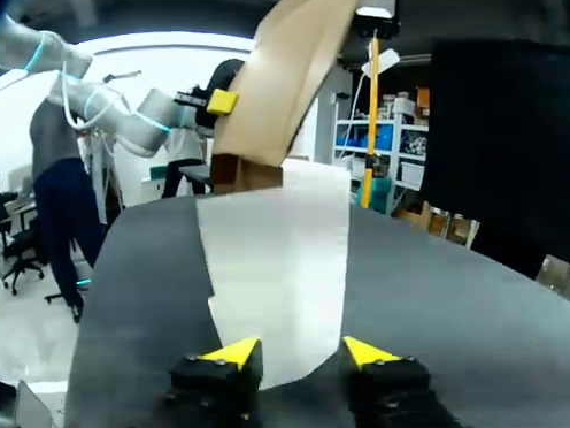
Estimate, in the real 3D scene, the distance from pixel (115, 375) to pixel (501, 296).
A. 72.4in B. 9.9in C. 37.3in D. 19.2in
D.
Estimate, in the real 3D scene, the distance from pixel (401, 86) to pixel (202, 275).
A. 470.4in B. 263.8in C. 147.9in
C.
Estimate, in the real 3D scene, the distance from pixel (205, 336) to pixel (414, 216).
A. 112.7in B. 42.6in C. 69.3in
A.
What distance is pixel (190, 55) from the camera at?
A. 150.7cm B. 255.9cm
B.
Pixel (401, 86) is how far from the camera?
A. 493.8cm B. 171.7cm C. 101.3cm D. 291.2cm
D.
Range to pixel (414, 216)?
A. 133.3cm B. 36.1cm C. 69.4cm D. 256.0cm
D.
